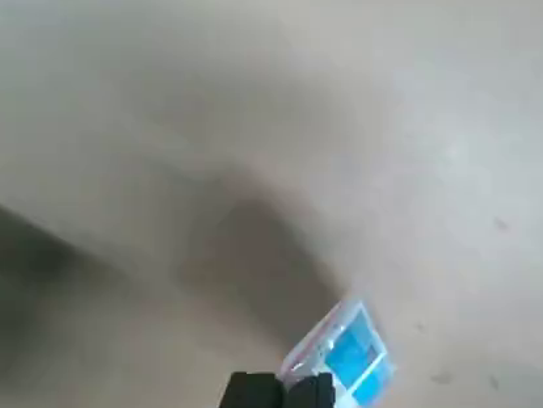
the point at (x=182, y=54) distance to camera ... 28.2 cm.
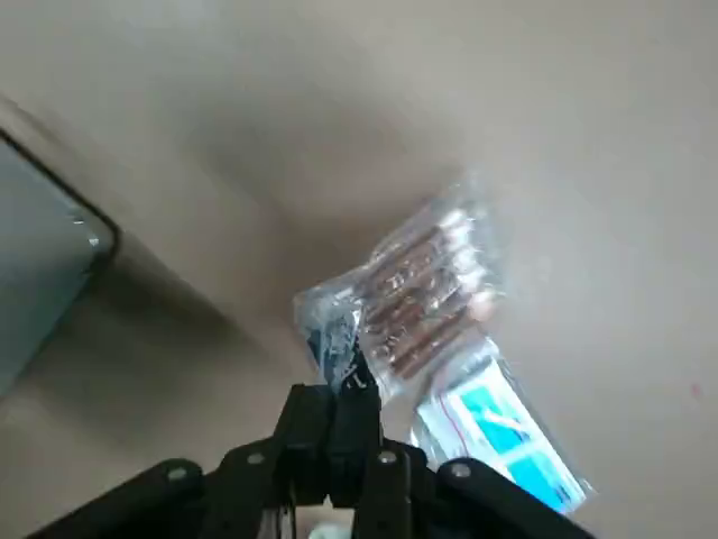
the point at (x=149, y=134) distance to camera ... 21.9 cm.
